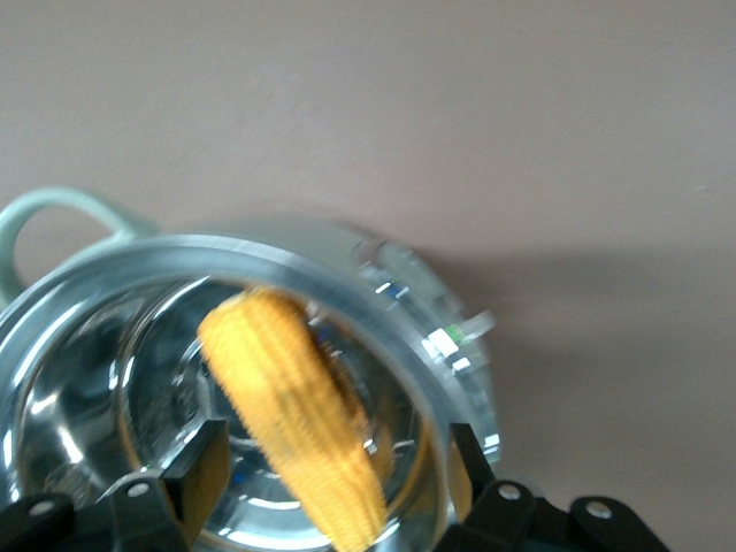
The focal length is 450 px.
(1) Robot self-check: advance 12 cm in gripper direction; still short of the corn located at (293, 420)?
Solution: no
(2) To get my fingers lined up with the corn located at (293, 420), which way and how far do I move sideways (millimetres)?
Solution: Roughly 27 mm to the left.
